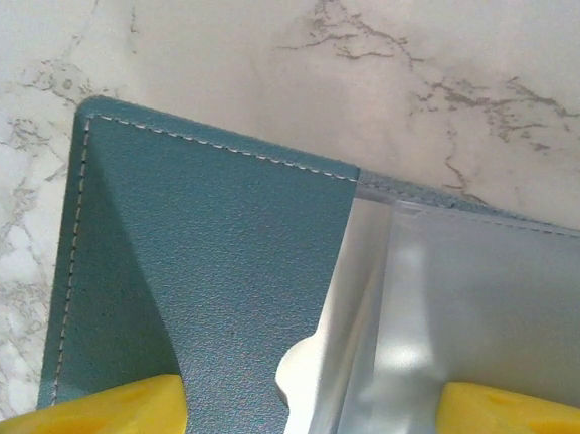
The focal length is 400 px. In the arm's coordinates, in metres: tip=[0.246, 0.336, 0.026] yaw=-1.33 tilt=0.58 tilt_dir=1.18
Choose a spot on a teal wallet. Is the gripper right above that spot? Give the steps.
Teal wallet: pixel (215, 261)
Spot straight below the gripper: (328, 387)
Gap right in the image: about -0.018 m
Gap up in the image: about 0.033 m
Image right, in the arm's axes = (cos(yaw), sin(yaw)) = (cos(-1.33), sin(-1.33)) = (0.238, -0.971)
Image up, in the arm's axes = (-sin(yaw), cos(yaw)) = (0.971, 0.238)
Move = gap right * image right + gap up * image up = -0.018 * (0.238, -0.971) + 0.033 * (0.971, 0.238) = (0.028, 0.025) m
New position = tip + move = (0.246, 0.336) + (0.028, 0.025) = (0.274, 0.361) m
Distance to move = sqrt(0.028^2 + 0.025^2) = 0.038 m
Lined up (within 0.02 m)? 0.038 >= 0.02, so no
